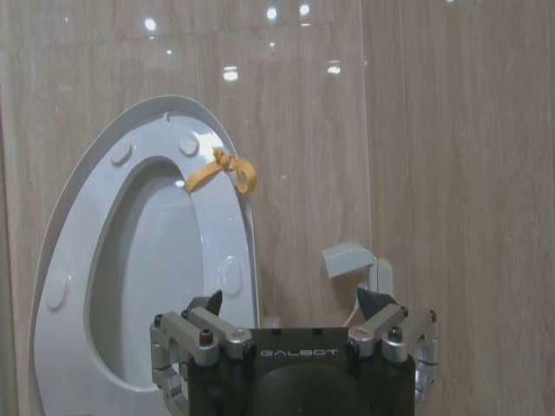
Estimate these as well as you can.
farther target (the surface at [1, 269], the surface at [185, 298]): the surface at [1, 269]
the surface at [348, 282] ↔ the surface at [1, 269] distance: 98.4 cm
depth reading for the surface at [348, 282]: 75.9 cm
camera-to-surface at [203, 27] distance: 82.6 cm
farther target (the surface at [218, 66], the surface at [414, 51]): the surface at [218, 66]
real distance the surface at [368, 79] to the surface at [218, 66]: 42.9 cm
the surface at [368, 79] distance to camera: 77.7 cm
